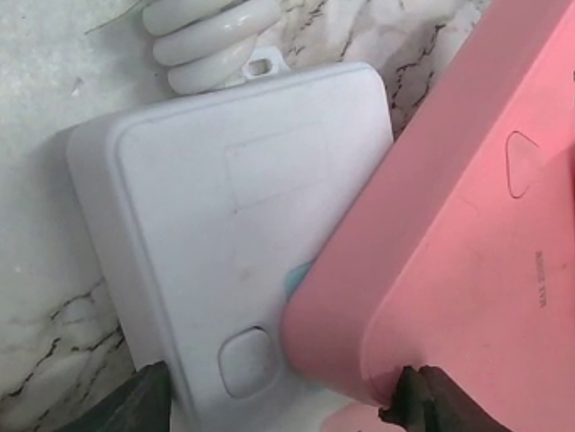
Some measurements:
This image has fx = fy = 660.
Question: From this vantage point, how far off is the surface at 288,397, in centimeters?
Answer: 16.0

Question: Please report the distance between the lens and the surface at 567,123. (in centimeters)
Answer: 16.8

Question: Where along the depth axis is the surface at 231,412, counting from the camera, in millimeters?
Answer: 150

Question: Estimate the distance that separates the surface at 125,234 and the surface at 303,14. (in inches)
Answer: 3.6

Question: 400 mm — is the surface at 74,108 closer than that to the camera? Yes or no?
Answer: yes

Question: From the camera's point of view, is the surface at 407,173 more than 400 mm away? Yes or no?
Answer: no

